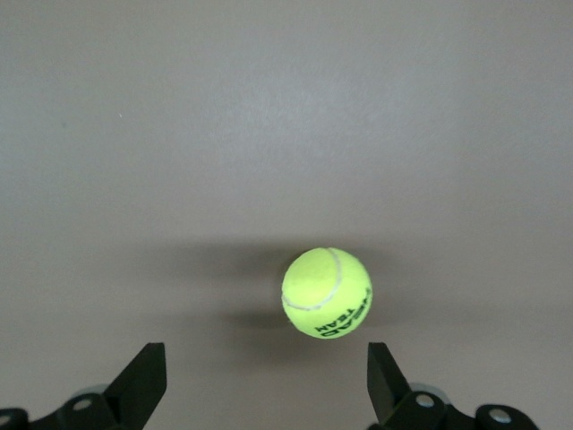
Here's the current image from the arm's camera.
(1) I need to know which of the point at (421,411) and the point at (318,167) is farther from the camera.
Solution: The point at (318,167)
(2) I need to know which of the point at (101,57) and the point at (337,299) is farther from the camera.
Solution: The point at (101,57)
(3) I need to know which of the point at (285,292) and the point at (138,242) is farther from the camera.
Solution: The point at (138,242)
